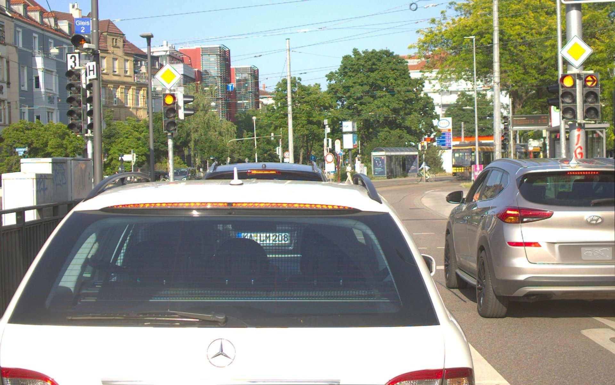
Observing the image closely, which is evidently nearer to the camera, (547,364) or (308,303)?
(308,303)

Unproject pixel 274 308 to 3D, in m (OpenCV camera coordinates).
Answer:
(-0.10, 0.37, 3.46)

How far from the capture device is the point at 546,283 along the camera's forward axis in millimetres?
10433

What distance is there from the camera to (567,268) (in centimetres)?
1043

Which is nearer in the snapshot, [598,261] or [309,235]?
[309,235]

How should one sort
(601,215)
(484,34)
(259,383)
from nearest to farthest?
(259,383) < (601,215) < (484,34)

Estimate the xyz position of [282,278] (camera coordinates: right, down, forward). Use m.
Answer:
(-0.07, 0.28, 3.51)

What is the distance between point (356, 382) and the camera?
3.33 meters

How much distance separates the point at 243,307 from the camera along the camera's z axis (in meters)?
3.32

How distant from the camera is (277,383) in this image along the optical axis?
3.30 metres

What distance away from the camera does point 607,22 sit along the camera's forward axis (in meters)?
52.9

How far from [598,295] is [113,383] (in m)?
7.79

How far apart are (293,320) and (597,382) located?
5351mm

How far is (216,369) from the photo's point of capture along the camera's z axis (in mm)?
3289

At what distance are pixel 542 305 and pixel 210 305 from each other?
26.6 ft

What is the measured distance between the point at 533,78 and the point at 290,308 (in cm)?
7206

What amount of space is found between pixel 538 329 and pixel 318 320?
7.56 metres

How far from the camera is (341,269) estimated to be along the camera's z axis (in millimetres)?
3591

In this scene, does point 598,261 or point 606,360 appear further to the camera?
point 598,261

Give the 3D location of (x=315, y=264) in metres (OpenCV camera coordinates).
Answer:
(0.03, 0.24, 3.53)

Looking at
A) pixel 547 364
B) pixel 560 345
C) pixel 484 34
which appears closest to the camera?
pixel 547 364

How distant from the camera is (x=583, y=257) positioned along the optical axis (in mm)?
10472

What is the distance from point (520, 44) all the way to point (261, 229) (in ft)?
216
